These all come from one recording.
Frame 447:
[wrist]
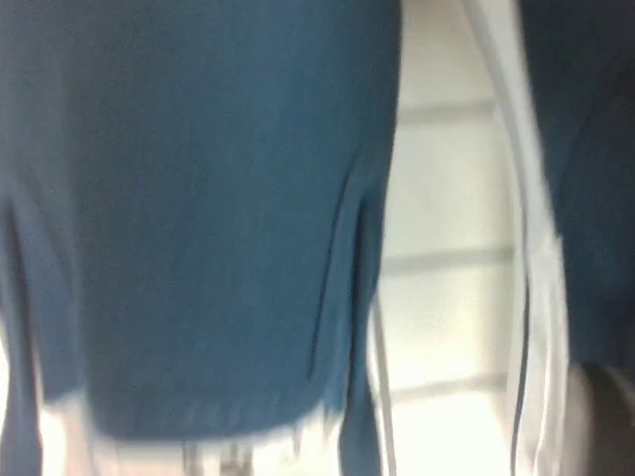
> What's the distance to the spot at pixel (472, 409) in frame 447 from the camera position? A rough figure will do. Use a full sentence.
The distance between the camera and the spot at pixel (472, 409) in frame 447 comes out to 7 in.
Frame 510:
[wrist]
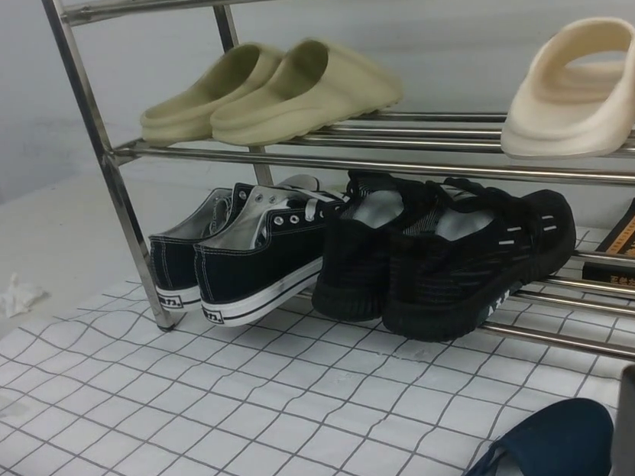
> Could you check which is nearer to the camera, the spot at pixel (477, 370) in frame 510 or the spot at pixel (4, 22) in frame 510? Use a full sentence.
Between the spot at pixel (477, 370) in frame 510 and the spot at pixel (4, 22) in frame 510, the one more in the foreground is the spot at pixel (477, 370) in frame 510.
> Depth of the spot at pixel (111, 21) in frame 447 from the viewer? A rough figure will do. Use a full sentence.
As far as I can tell, the spot at pixel (111, 21) in frame 447 is 6 in from the camera.
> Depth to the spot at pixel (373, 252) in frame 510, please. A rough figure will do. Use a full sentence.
As far as I can tell, the spot at pixel (373, 252) in frame 510 is 22 in from the camera.
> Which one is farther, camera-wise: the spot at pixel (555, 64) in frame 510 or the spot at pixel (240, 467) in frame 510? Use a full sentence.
Of the spot at pixel (555, 64) in frame 510 and the spot at pixel (240, 467) in frame 510, the more distant from the viewpoint is the spot at pixel (555, 64) in frame 510.
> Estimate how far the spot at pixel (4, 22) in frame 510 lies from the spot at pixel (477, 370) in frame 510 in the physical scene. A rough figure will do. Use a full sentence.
The spot at pixel (477, 370) in frame 510 and the spot at pixel (4, 22) in frame 510 sit about 47 in from each other.
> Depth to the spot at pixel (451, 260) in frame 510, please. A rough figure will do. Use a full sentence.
The z-distance from the camera to the spot at pixel (451, 260) in frame 510 is 21 in.
